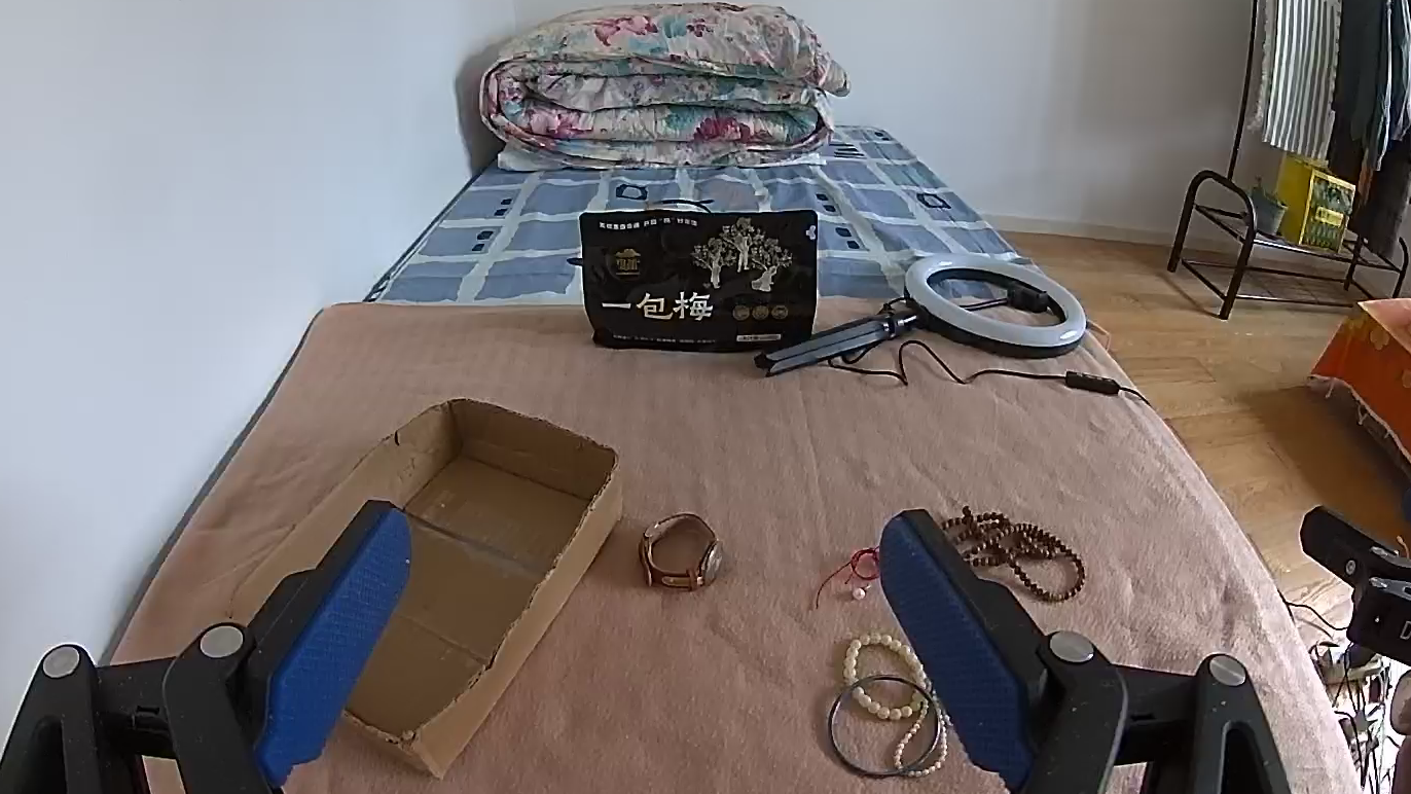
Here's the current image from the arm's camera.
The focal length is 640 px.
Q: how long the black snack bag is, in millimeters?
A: Roughly 234 millimeters at its longest.
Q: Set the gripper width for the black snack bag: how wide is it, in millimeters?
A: Close to 143 millimeters.
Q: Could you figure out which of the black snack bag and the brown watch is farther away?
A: The black snack bag sits farther back.
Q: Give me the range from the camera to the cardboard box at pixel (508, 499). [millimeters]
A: 481 millimeters.
